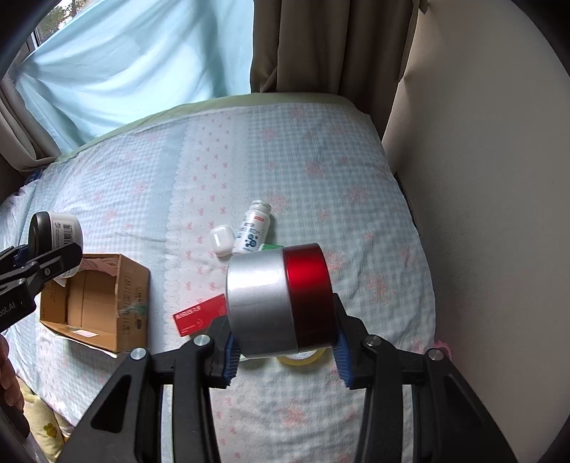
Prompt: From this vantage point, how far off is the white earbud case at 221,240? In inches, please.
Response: Maybe 15.1 inches.

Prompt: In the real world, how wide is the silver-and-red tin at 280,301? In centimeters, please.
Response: roughly 4.3 centimeters

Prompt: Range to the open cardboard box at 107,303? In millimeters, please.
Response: Around 347 millimeters.

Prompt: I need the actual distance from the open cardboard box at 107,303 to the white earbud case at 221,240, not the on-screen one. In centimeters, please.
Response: approx 30.8 centimeters

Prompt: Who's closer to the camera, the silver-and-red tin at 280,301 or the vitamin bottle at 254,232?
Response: The closer one is the silver-and-red tin.

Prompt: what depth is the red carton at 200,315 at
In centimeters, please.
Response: I'd estimate 31.8 centimeters.

